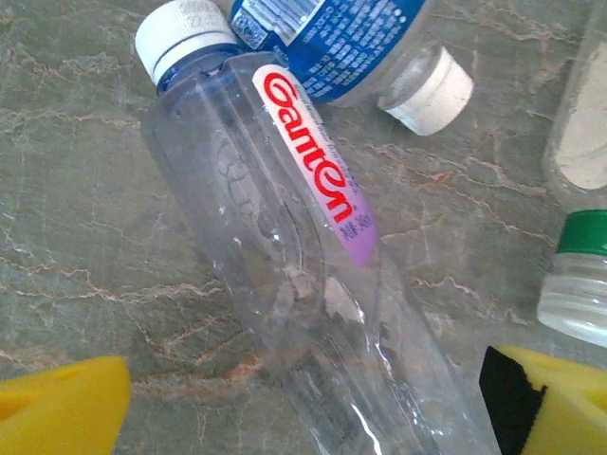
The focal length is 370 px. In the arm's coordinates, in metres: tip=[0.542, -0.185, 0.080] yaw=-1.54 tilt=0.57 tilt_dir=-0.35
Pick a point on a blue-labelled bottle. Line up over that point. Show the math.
Blue-labelled bottle: pixel (332, 38)
Spot straight below the gripper: (291, 350)
Gap right in the image ≈ 0.013 m
Gap up in the image ≈ 0.093 m
Image right, in the arm's axes = (cos(yaw), sin(yaw)) = (cos(-1.54), sin(-1.54)) = (0.031, -1.000)
Image up, in the arm's axes = (-sin(yaw), cos(yaw)) = (1.000, 0.031)
Move = gap right * image right + gap up * image up = 0.013 * (0.031, -1.000) + 0.093 * (1.000, 0.031) = (0.093, -0.010) m
New position = tip + move = (0.542, -0.185) + (0.093, -0.010) = (0.635, -0.195) m
Length of the move = sqrt(0.093^2 + (-0.010)^2) = 0.094 m
Lined up before moving (within 0.02 m)? 0.094 >= 0.02, so no
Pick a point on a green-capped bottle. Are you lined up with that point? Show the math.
Green-capped bottle: pixel (579, 284)
Spot straight below the gripper: (291, 350)
Gap right in the image ≈ 0.112 m
Gap up in the image ≈ 0.015 m
Image right, in the arm's axes = (cos(yaw), sin(yaw)) = (cos(-1.54), sin(-1.54)) = (0.031, -1.000)
Image up, in the arm's axes = (-sin(yaw), cos(yaw)) = (1.000, 0.031)
Move = gap right * image right + gap up * image up = 0.112 * (0.031, -1.000) + 0.015 * (1.000, 0.031) = (0.018, -0.112) m
New position = tip + move = (0.542, -0.185) + (0.018, -0.112) = (0.560, -0.297) m
Length of the move = sqrt(0.018^2 + (-0.112)^2) = 0.113 m
Lined up (within 0.02 m)? 0.113 >= 0.02, so no
